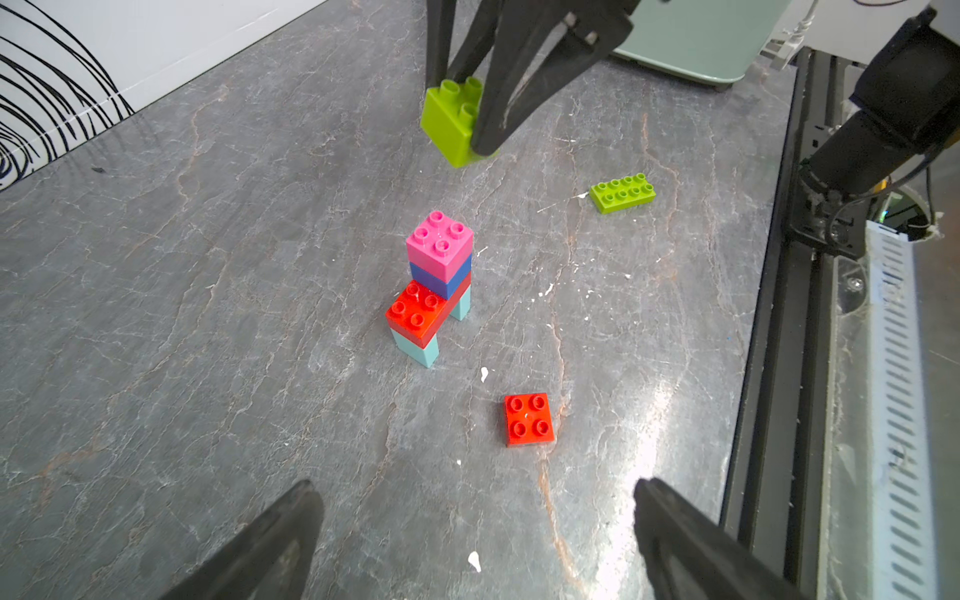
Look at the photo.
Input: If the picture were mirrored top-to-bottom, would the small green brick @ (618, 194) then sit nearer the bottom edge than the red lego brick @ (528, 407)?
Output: Yes
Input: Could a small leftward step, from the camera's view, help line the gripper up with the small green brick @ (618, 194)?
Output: No
